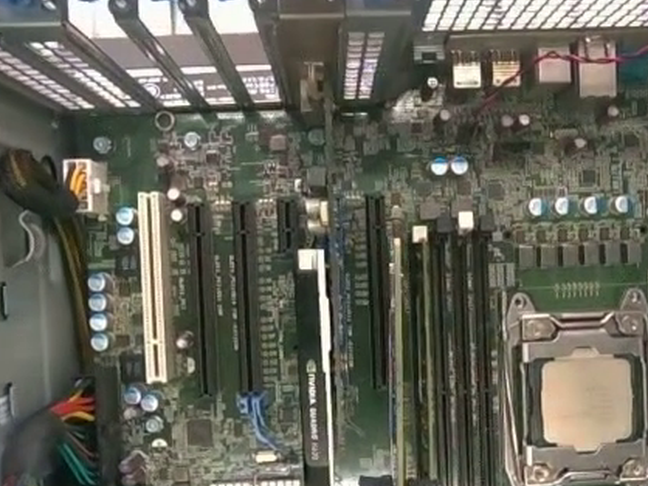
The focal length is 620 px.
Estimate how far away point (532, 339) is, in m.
0.290
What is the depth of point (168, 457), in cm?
28.9
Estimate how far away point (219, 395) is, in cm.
28.9
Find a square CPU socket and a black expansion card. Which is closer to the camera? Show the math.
Square CPU socket: pixel (586, 403), depth ~ 28.8 cm
Black expansion card: pixel (317, 372), depth ~ 22.1 cm
Compare the depths: 22.1 < 28.8
Answer: black expansion card
